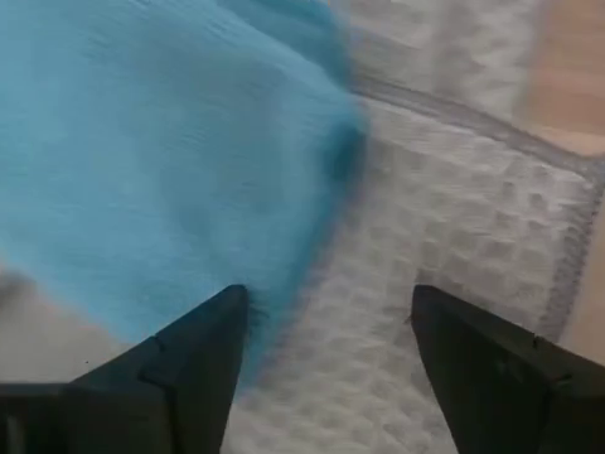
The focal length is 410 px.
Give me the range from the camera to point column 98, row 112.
About 5.1 in from the camera.

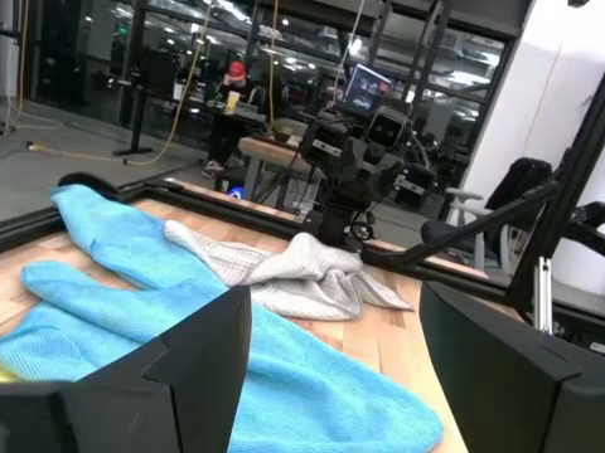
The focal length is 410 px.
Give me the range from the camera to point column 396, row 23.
About 153.0 in from the camera.

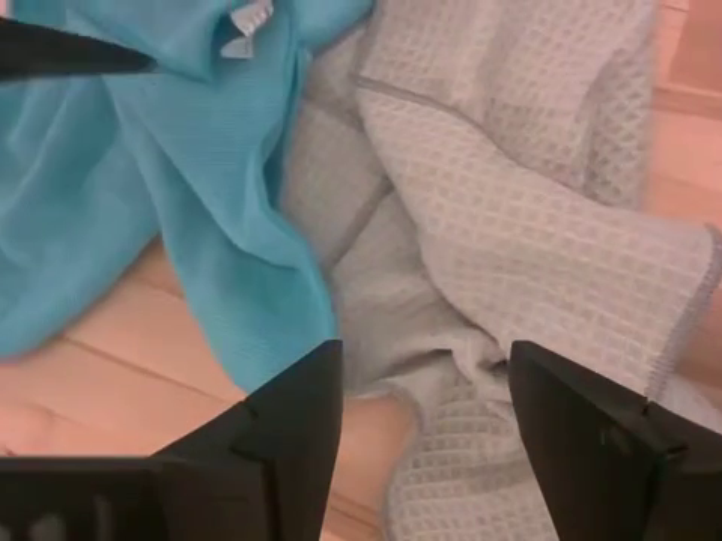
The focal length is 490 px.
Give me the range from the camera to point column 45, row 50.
About 6.5 in from the camera.

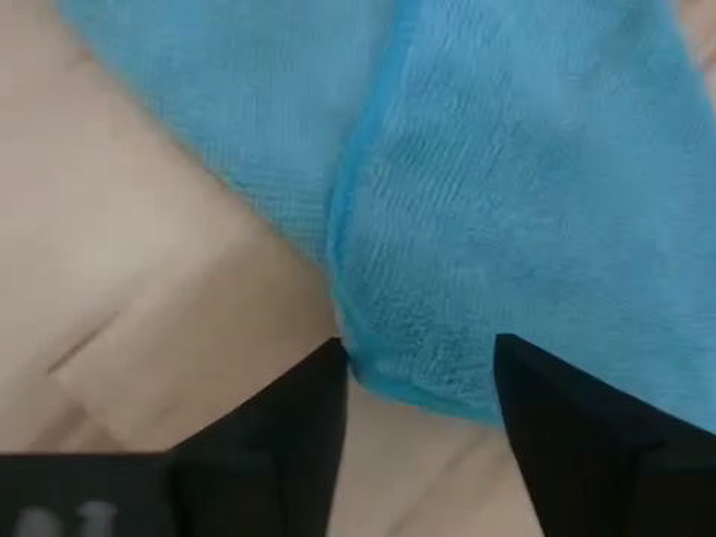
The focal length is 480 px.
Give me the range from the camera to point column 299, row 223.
About 4.4 in from the camera.

